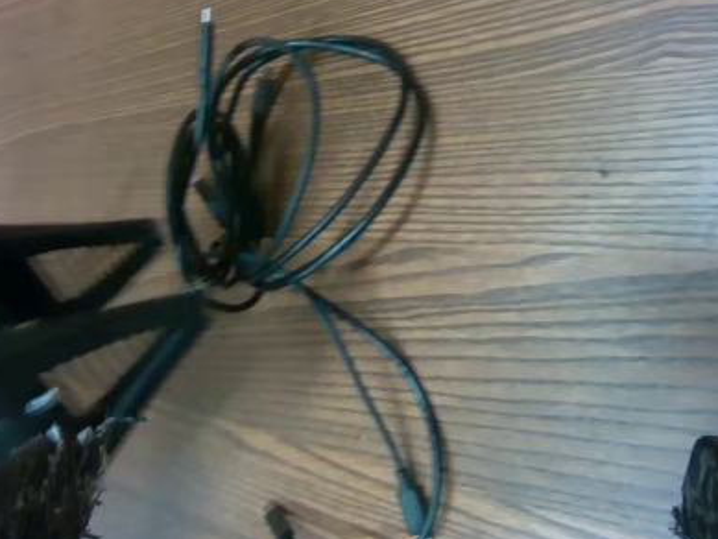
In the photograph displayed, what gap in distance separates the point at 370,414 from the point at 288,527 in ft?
0.329

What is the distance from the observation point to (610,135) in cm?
24.7

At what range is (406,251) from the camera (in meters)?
0.313

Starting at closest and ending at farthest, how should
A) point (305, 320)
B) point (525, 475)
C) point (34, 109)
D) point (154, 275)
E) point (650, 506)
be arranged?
point (650, 506) < point (525, 475) < point (305, 320) < point (154, 275) < point (34, 109)

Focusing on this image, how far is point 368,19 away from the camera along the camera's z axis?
319 millimetres

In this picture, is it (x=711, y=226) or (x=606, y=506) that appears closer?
(x=711, y=226)

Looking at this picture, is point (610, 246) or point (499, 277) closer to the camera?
point (610, 246)

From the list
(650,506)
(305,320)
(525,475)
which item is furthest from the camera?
(305,320)

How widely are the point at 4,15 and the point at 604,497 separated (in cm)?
63.3

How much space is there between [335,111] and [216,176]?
3.07 inches

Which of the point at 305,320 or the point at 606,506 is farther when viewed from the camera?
the point at 305,320

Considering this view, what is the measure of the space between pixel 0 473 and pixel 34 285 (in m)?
0.232

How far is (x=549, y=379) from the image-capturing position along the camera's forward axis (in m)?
0.271

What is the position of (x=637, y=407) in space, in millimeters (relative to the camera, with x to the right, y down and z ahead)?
(118, 58, 248)

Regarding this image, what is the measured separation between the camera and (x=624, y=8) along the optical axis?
0.789 ft

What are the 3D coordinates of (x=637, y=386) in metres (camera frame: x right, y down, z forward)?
(0.118, 0.050, 0.247)

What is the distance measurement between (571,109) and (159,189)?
0.975ft

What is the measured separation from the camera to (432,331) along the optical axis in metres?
0.306

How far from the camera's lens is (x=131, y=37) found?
0.448 m

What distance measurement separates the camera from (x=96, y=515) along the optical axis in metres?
0.508

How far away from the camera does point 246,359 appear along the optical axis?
39.0 cm

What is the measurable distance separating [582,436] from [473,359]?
0.061 metres

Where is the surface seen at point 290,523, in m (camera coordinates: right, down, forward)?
(-0.041, 0.154, 0.374)
